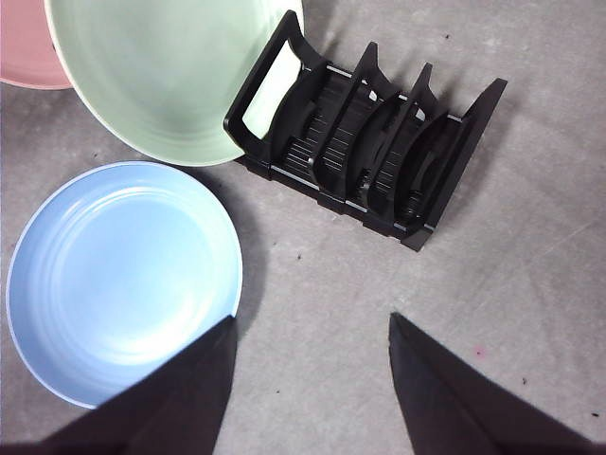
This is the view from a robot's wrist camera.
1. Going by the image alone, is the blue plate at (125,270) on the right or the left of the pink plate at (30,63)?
Right
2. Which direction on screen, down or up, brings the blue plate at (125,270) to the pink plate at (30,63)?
Up
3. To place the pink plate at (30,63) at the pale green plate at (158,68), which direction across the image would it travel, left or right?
Right
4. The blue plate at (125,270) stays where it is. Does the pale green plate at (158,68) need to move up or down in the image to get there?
Down
